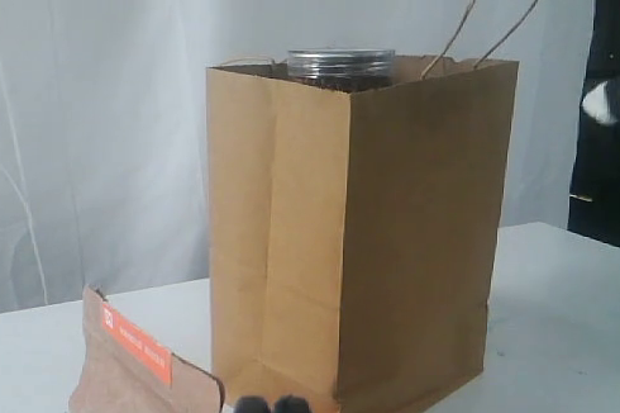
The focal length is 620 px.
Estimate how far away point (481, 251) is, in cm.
48.9
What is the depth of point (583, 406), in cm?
52.1
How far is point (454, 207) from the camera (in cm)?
43.1
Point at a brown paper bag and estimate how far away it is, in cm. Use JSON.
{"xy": [356, 202], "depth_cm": 35.5}
